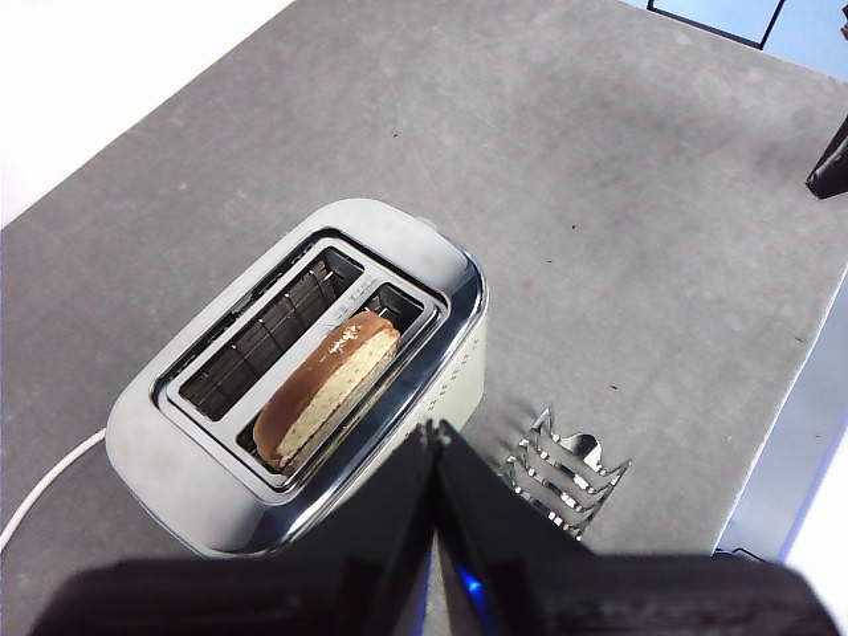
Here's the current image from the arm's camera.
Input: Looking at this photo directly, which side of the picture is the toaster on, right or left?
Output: left
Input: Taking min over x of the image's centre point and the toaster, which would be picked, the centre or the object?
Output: the object
